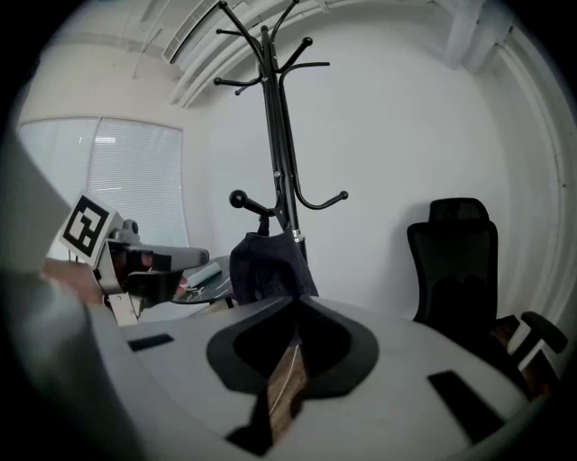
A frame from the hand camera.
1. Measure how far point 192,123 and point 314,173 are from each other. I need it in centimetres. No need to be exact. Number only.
191
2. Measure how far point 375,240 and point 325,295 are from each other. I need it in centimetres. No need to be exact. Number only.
52
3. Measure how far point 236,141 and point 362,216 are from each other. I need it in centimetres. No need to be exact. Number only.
130
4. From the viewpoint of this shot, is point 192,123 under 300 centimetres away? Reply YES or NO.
YES
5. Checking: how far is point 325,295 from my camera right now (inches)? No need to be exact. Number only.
36
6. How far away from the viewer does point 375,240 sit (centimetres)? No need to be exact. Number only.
74
